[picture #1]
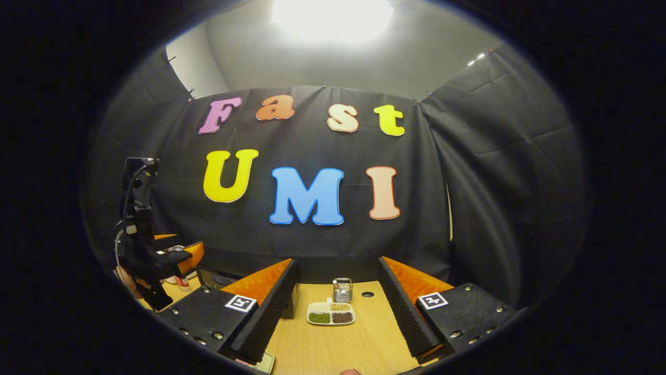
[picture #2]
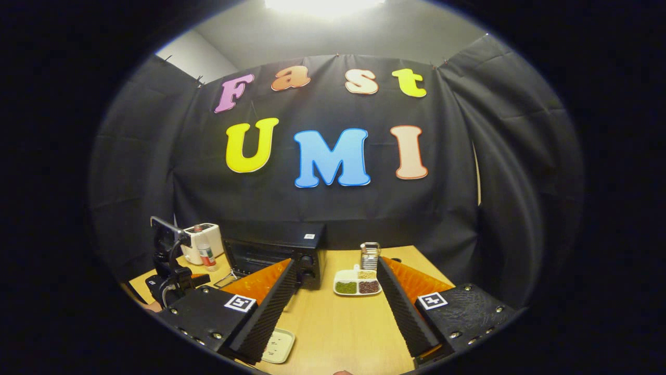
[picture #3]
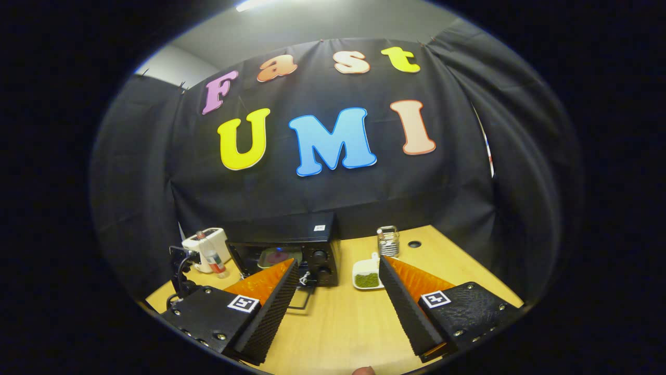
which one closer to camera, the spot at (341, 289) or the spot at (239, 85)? I'd say the spot at (341, 289).
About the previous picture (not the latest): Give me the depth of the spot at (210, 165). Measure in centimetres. 78.7 cm or so.
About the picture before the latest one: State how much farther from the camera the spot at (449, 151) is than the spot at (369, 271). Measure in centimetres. Roughly 20.1 cm farther from the camera.
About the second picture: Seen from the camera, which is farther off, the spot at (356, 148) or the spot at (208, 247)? The more distant is the spot at (356, 148).
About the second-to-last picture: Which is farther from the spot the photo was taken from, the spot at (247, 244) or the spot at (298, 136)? The spot at (298, 136) is the farther one.
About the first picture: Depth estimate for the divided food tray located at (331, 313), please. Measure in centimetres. It's about 41.8 cm away.
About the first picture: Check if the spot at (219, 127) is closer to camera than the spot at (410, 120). yes
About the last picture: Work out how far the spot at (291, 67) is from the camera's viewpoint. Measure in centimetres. The spot at (291, 67) sits about 66.7 cm away.
